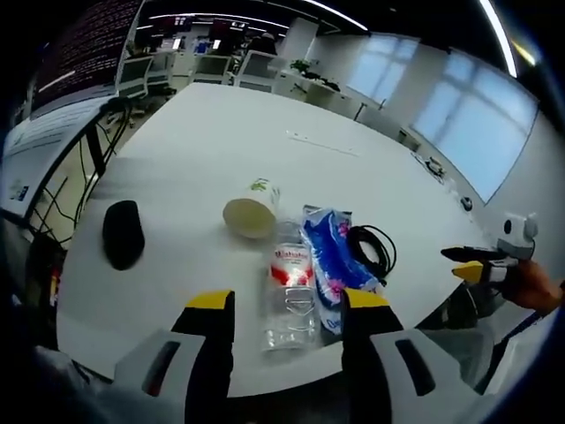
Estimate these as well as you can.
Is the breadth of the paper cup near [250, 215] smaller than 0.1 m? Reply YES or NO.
YES
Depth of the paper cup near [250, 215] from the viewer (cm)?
About 23 cm
